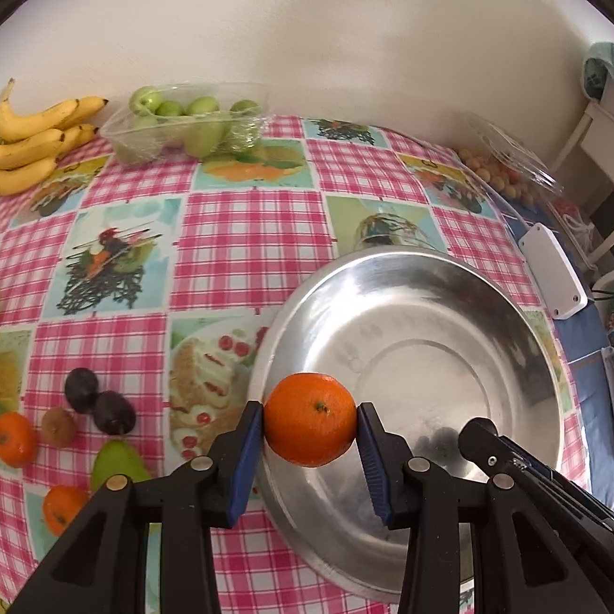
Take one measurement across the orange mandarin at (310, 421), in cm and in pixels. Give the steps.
Physical size ≈ 3.9 cm
Endpoints: (310, 372), (310, 467)
Size in the image = 467 - 372 = 95 px
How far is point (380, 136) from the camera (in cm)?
34.0
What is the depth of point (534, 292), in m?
0.26
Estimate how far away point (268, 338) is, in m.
0.15
